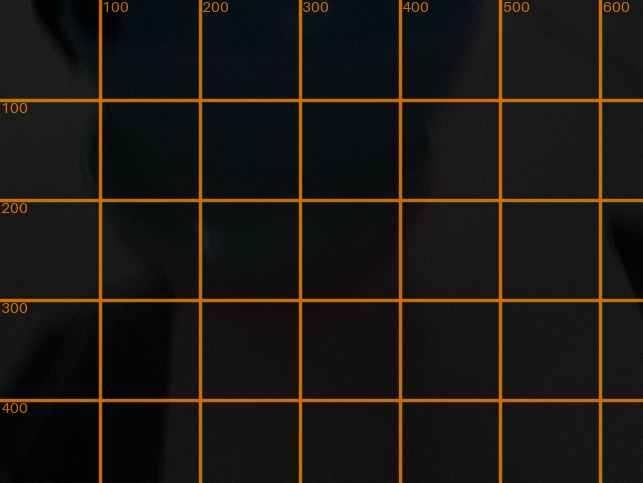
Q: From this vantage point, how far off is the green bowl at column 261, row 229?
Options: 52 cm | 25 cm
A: 25 cm
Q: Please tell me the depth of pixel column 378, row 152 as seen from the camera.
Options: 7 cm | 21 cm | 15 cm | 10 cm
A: 21 cm
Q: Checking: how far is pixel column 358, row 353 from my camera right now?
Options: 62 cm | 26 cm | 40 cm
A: 26 cm
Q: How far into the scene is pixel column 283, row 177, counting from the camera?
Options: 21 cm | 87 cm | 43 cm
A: 21 cm
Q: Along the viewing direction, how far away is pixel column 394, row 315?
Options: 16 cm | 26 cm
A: 26 cm
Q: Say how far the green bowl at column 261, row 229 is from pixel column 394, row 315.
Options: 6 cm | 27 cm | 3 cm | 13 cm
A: 6 cm
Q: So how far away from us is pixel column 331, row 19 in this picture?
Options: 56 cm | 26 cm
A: 26 cm
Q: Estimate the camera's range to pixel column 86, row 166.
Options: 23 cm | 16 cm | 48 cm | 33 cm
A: 23 cm
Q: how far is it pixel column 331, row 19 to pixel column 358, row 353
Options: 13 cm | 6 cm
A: 13 cm
